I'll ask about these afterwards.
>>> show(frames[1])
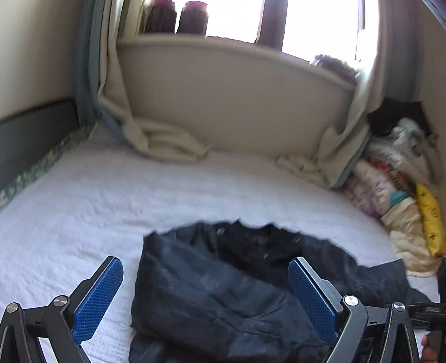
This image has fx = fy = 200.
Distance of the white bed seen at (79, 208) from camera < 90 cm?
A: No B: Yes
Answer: B
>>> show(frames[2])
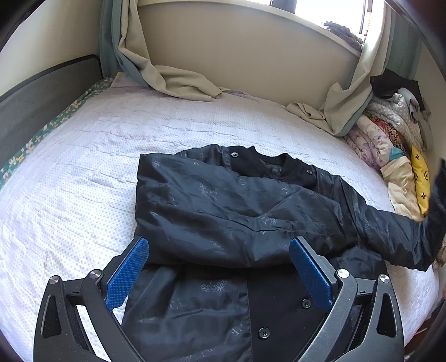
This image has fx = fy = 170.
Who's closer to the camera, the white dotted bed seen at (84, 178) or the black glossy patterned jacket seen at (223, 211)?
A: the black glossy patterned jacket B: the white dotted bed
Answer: A
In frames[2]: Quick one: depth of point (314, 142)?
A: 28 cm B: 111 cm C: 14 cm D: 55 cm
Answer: D
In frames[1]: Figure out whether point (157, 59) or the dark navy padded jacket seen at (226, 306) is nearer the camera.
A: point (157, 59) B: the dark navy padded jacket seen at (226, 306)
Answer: B
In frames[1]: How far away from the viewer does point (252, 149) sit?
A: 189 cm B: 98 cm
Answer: B
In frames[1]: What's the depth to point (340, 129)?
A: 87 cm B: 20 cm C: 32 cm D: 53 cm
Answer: A
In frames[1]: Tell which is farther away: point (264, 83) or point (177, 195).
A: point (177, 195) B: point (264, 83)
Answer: B
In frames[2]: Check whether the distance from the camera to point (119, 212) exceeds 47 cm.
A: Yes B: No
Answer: B
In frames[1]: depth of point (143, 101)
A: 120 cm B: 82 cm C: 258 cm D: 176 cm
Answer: B
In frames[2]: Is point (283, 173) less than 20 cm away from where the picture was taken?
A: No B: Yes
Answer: A
